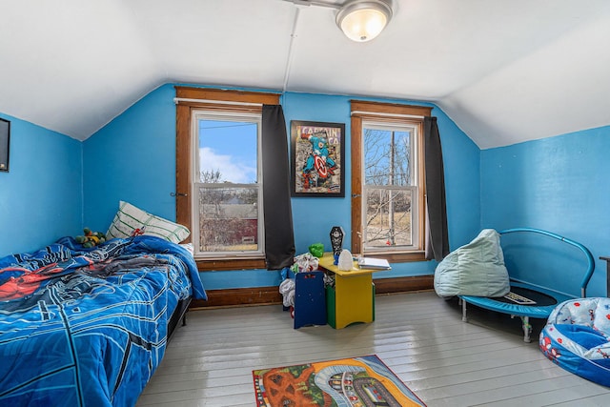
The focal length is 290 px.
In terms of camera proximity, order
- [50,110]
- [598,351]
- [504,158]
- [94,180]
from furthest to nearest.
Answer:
1. [504,158]
2. [94,180]
3. [50,110]
4. [598,351]

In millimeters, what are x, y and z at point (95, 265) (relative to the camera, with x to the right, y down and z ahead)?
(-1544, 457, 2121)

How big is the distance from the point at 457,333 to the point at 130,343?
2.65 metres

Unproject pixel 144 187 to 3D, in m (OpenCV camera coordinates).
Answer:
(-1.75, -0.18, 3.12)

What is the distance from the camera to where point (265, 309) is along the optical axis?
128 inches

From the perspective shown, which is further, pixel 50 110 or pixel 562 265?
pixel 562 265

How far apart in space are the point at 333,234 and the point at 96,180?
2.59 meters

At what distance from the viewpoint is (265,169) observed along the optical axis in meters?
3.29

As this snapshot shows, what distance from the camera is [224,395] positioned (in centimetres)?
181

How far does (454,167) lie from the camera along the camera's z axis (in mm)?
3939

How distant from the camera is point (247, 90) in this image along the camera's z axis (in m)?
3.34

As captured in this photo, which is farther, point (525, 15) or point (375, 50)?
point (375, 50)

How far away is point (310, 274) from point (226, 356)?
1.02 metres

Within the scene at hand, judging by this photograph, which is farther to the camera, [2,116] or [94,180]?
[94,180]

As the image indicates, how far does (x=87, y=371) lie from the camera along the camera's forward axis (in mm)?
1052

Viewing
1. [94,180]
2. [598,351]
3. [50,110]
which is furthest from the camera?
[94,180]

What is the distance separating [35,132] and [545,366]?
14.5ft

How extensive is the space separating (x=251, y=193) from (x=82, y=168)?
177 centimetres

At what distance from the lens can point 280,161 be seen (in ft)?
10.9

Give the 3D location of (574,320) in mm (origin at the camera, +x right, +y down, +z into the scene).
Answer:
(2178, 948, 2324)

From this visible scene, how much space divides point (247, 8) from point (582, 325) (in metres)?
3.50

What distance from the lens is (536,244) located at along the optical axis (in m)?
3.38

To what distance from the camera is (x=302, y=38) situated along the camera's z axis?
2424mm
